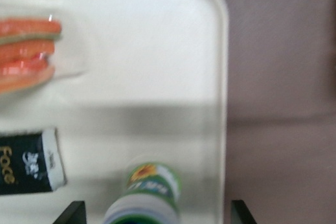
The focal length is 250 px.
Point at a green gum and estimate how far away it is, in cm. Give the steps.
Position in the image: (142, 221)
Endpoints: (104, 217), (178, 217)
Size in the image = 178 − 104 = 74 px
Actual size ≈ 4.6 cm
Depth = focal length × actual size / size in the image = 250 × 4.6 / 74 = 15.5 cm
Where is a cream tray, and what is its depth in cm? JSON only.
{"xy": [160, 59], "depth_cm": 21.4}
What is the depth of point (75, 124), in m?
0.227
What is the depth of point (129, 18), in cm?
20.8
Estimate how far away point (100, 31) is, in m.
0.211
